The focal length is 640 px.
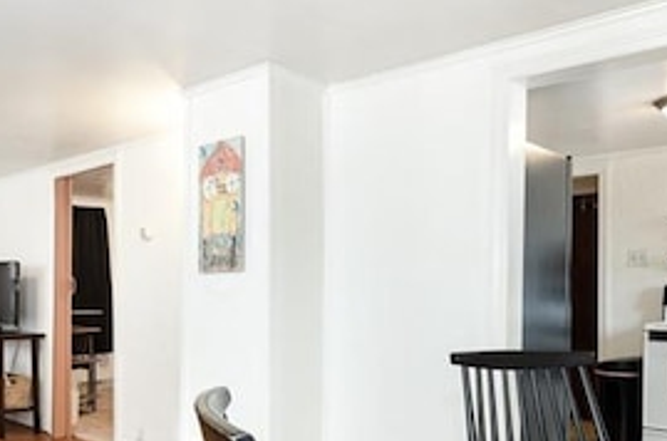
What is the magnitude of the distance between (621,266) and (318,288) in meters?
3.10

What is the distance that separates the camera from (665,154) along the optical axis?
5.51m

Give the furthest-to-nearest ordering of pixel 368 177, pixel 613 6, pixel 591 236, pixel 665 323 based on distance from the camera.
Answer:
1. pixel 591 236
2. pixel 665 323
3. pixel 368 177
4. pixel 613 6

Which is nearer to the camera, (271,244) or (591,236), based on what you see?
(271,244)

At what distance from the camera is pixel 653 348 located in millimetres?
4617

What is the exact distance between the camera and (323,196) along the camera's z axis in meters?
3.45

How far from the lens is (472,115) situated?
3.14m

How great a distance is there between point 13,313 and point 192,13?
3437mm

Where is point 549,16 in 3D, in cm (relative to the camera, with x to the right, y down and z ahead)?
(76, -76, 287)

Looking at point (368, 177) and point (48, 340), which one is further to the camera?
point (48, 340)

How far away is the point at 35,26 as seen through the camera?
2456mm

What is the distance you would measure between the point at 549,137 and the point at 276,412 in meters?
2.96

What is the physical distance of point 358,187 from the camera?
134 inches

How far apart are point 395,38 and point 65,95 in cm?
170

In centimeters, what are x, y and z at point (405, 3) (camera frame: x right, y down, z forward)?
(22, -79, 264)

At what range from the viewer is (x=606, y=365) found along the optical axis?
5.05m

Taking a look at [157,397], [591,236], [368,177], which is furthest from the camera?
[591,236]

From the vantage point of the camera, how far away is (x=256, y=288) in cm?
304

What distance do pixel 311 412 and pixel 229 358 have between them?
0.51 metres

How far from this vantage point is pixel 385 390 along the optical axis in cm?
320

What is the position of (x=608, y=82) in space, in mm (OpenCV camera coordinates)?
(1303, -662, 3832)

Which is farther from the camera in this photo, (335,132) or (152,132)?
(152,132)

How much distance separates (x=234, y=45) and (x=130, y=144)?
1831mm
